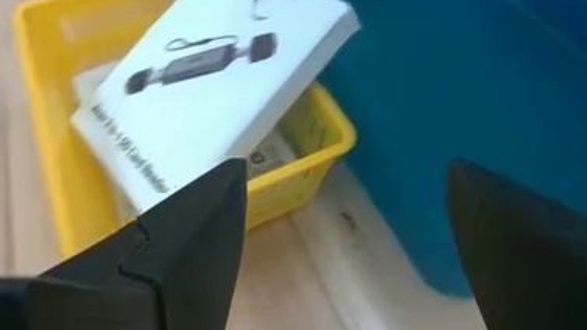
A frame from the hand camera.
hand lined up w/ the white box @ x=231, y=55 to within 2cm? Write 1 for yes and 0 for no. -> 0
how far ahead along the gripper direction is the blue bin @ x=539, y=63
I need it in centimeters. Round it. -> 20cm
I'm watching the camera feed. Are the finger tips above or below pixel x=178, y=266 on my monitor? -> Above
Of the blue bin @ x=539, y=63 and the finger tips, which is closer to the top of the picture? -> The blue bin @ x=539, y=63
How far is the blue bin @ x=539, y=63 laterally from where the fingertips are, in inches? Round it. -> Right: 5in
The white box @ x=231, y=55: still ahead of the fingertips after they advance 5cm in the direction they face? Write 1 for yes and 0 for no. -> 1
